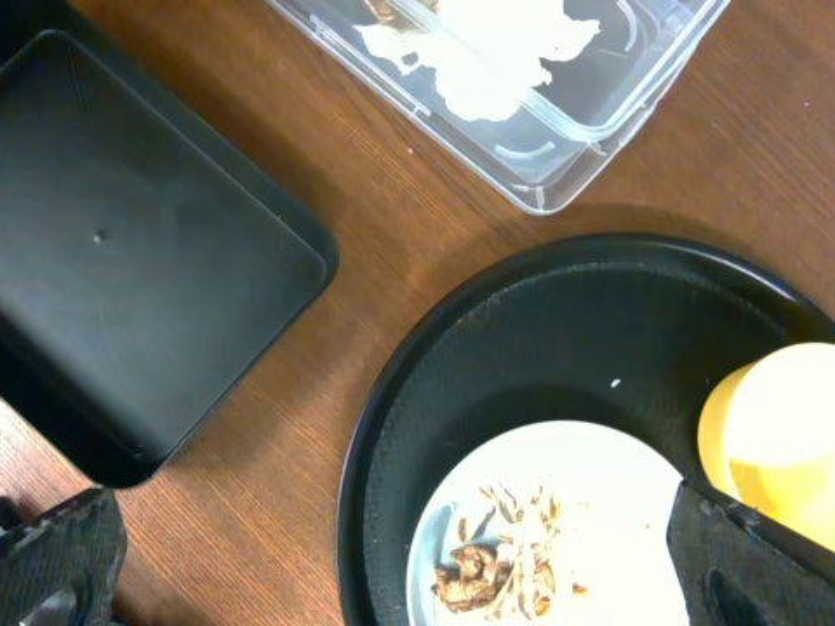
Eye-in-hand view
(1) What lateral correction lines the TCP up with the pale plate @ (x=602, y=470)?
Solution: Maybe 12.4 centimetres right.
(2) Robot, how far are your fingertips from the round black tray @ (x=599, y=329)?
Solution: It's 30.0 centimetres.
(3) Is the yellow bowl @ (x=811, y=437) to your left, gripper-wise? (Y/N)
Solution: N.
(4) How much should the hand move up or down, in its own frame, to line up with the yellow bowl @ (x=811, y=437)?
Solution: Move 15.3 centimetres down.
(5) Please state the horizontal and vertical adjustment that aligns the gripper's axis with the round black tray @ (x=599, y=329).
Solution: Shift 12.8 centimetres right and 9.7 centimetres down.
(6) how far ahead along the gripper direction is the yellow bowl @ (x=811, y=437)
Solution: 21.3 centimetres.
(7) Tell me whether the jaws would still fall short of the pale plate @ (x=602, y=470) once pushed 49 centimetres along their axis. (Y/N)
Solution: N.
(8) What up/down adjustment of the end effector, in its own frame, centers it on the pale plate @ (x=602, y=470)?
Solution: Move 16.6 centimetres down.
